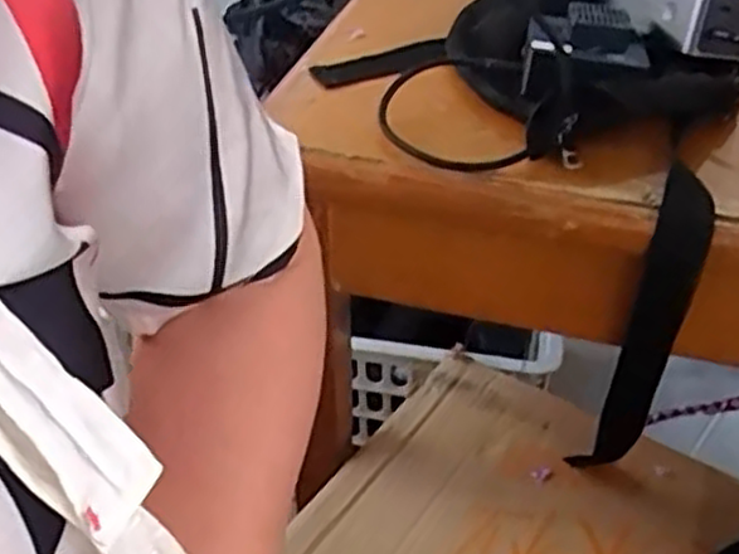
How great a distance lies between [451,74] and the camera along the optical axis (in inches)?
22.79

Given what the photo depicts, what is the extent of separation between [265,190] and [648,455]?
482 millimetres

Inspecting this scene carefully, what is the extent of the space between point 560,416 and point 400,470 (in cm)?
14.2

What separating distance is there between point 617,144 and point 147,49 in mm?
334

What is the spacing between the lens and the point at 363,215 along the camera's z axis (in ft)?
1.707

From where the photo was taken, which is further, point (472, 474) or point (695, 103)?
point (472, 474)

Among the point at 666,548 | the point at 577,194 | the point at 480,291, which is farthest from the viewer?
the point at 666,548

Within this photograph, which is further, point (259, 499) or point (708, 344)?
point (708, 344)

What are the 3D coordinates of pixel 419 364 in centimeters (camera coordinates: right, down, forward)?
(4.8, 8.3, 82.9)

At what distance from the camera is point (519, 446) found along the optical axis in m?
0.715

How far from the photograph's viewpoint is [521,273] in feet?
1.692

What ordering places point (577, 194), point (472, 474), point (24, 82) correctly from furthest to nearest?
point (472, 474) > point (577, 194) > point (24, 82)

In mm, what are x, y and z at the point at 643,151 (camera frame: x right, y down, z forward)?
(162, -74, 511)

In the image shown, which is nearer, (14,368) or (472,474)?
(14,368)

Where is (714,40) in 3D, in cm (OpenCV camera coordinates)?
(21.6, -14.8, 53.8)

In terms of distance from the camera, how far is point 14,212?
201 millimetres

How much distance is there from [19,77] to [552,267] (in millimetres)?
362

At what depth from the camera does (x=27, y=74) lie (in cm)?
19.7

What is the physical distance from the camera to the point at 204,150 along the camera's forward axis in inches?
11.67

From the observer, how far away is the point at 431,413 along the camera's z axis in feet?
2.454

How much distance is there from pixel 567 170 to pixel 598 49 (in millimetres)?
95

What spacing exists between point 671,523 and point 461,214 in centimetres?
31.7

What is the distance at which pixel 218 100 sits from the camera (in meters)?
0.296
